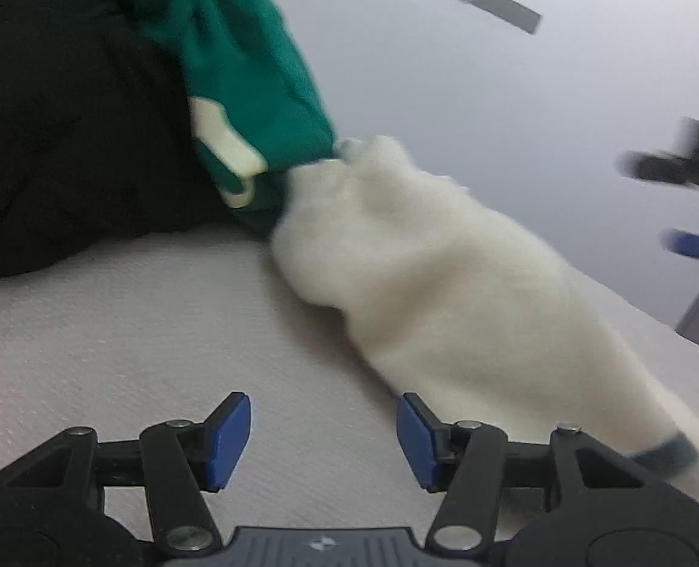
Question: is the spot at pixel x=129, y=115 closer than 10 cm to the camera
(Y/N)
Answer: N

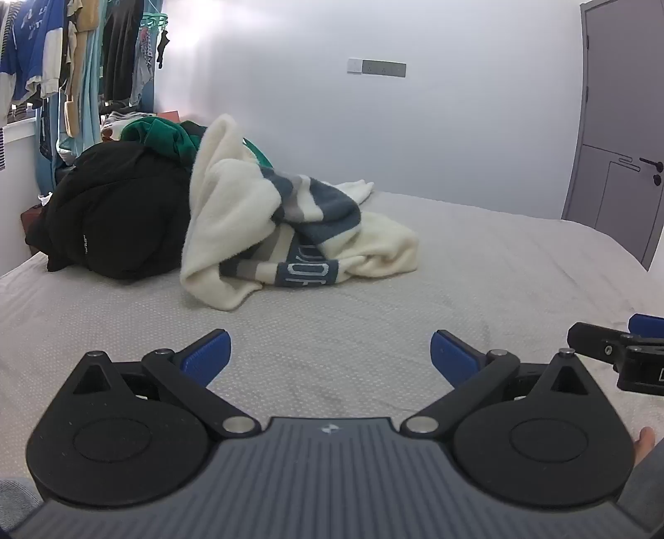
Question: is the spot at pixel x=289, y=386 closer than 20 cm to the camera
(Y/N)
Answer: N

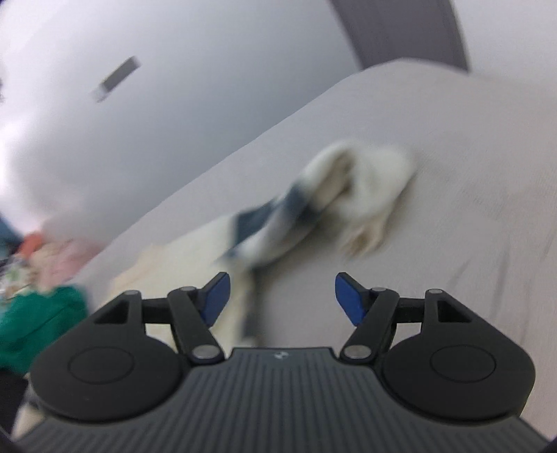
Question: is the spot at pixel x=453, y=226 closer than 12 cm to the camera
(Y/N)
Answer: N

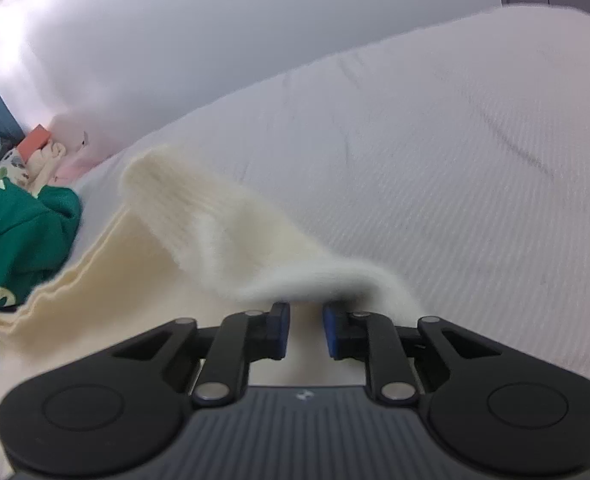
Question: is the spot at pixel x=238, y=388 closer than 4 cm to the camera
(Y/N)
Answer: N

